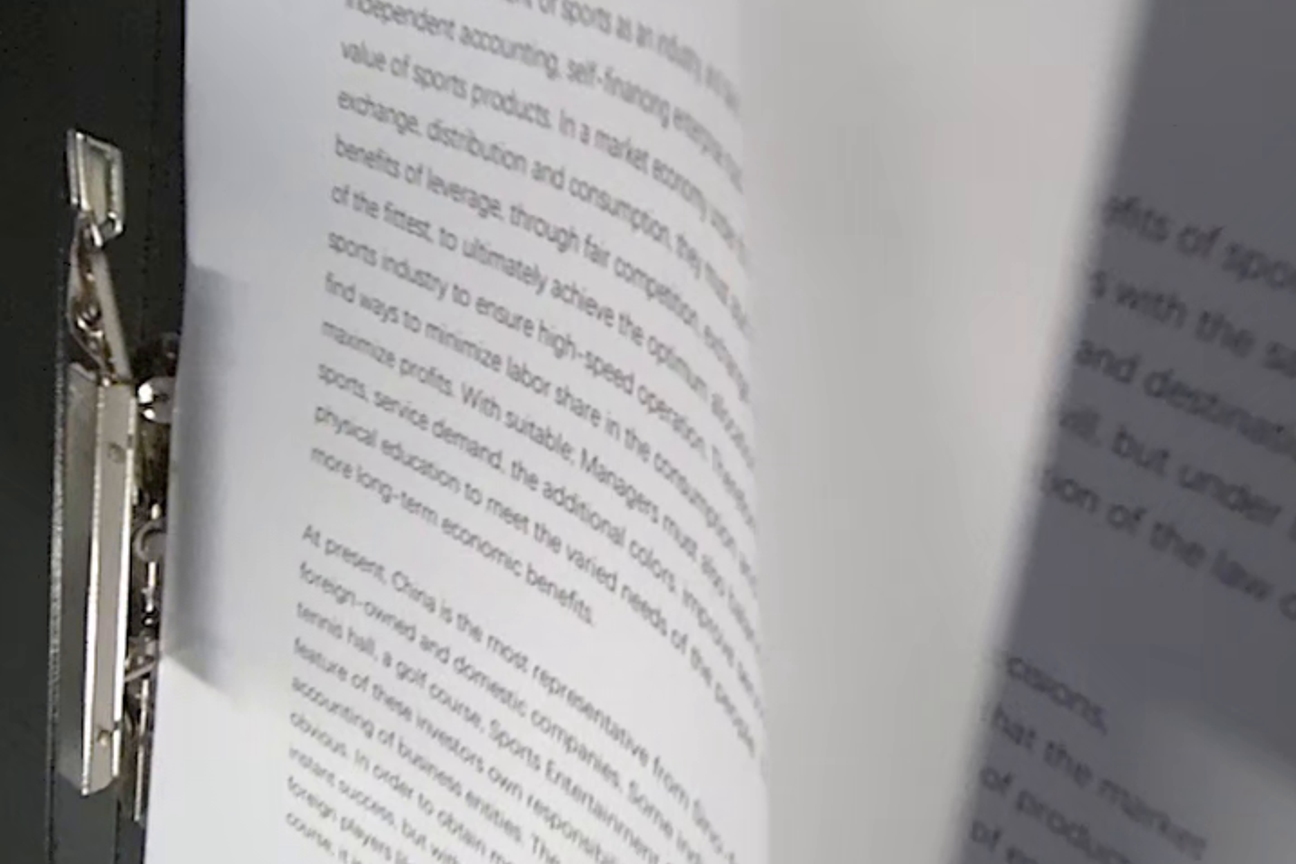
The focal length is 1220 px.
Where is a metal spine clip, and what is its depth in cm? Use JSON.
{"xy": [116, 384], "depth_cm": 19.0}
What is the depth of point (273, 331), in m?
0.19
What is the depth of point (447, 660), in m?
0.18
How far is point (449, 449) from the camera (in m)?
0.17
